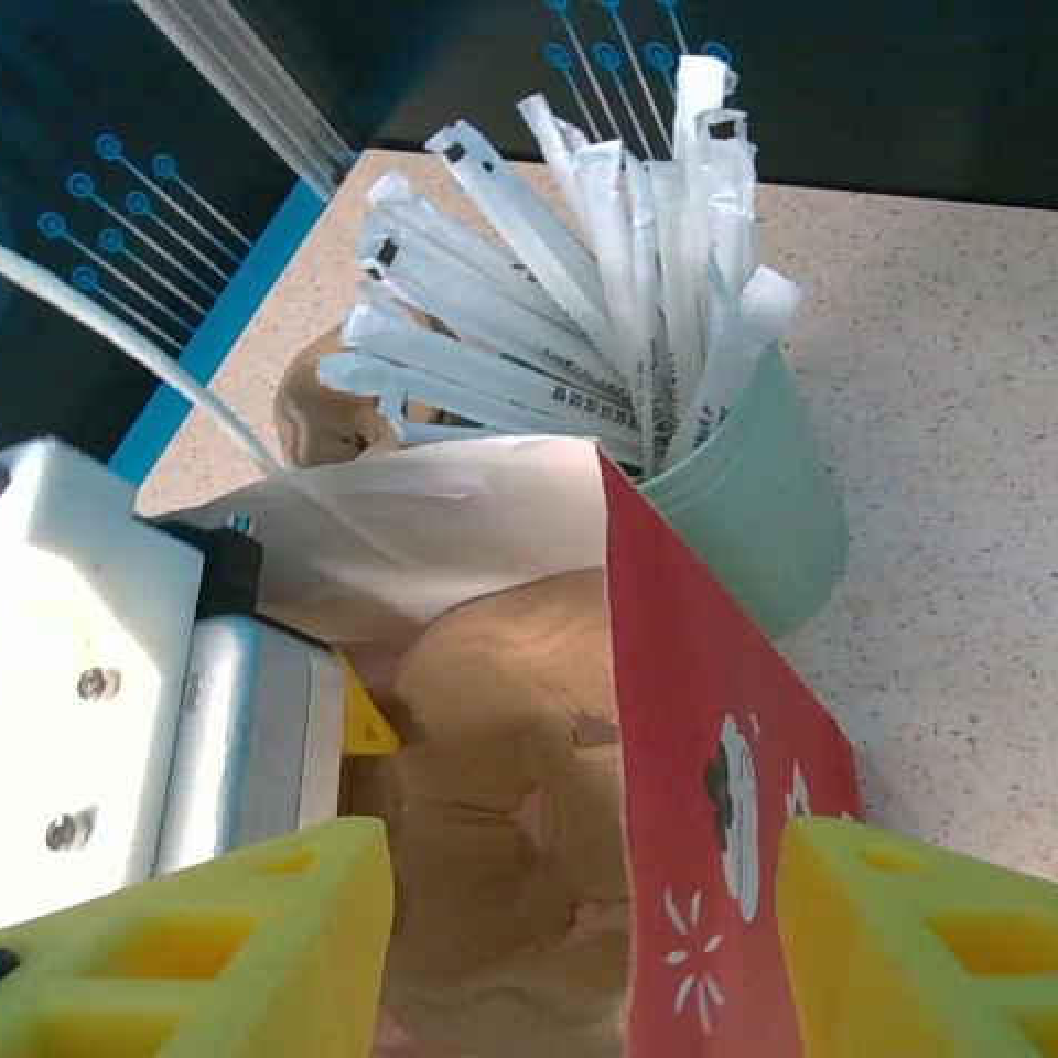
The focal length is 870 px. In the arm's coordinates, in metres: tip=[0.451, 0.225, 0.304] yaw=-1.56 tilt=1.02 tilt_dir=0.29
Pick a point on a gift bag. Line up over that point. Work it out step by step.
Gift bag: at (413, 534)
Spot straight below the gripper: (898, 961)
Error right in the picture ≈ -0.067 m
Error up in the picture ≈ 0.083 m
Picture right, in the arm's axes = (cos(yaw), sin(yaw)) = (cos(-1.56), sin(-1.56)) = (0.011, -1.000)
Picture up, in the arm's axes = (-sin(yaw), cos(yaw)) = (1.000, 0.011)
Move = error right × picture right + error up × picture up = -0.067 × (0.011, -1.000) + 0.083 × (1.000, 0.011) = (0.082, 0.068) m
New position = tip + move = (0.451, 0.225) + (0.082, 0.068) = (0.533, 0.293) m
Distance to move = √(0.082² + 0.068²) = 0.107 m
Lined up already (within 0.02 m)? 0.107 ≥ 0.02, so no
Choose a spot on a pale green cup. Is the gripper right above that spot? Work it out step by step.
Pale green cup: at (750, 501)
Spot straight below the gripper: (898, 961)
Error right in the picture ≈ -0.012 m
Error up in the picture ≈ 0.142 m
Picture right, in the arm's axes = (cos(yaw), sin(yaw)) = (cos(-1.56), sin(-1.56)) = (0.011, -1.000)
Picture up, in the arm's axes = (-sin(yaw), cos(yaw)) = (1.000, 0.011)
Move = error right × picture right + error up × picture up = -0.012 × (0.011, -1.000) + 0.142 × (1.000, 0.011) = (0.142, 0.014) m
New position = tip + move = (0.451, 0.225) + (0.142, 0.014) = (0.593, 0.239) m
Distance to move = √(0.142² + 0.014²) = 0.143 m
Lined up (within 0.02 m)? 0.143 ≥ 0.02, so no
